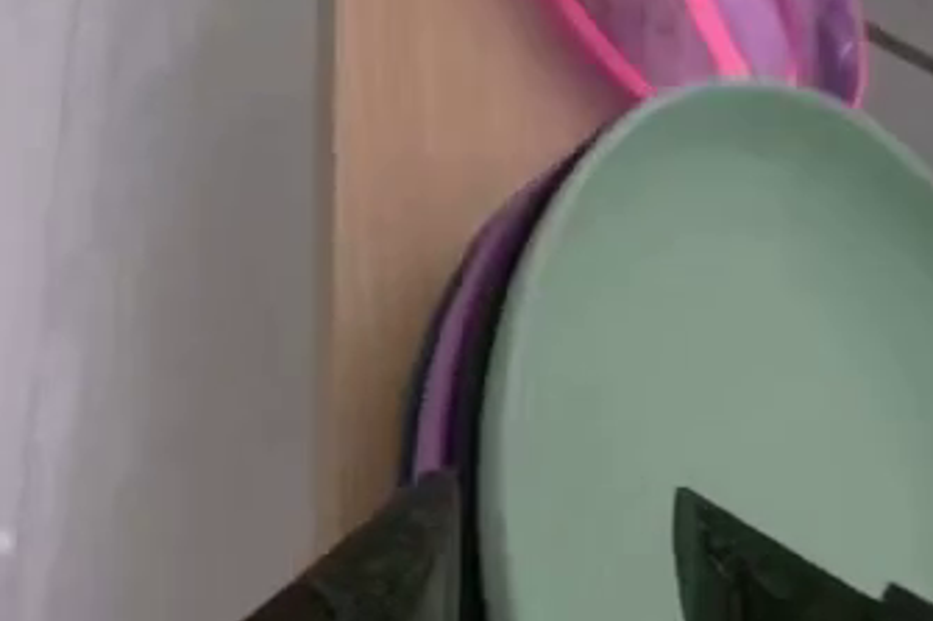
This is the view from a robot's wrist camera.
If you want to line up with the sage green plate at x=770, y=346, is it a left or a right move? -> right
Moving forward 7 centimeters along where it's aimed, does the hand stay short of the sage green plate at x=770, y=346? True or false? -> True.
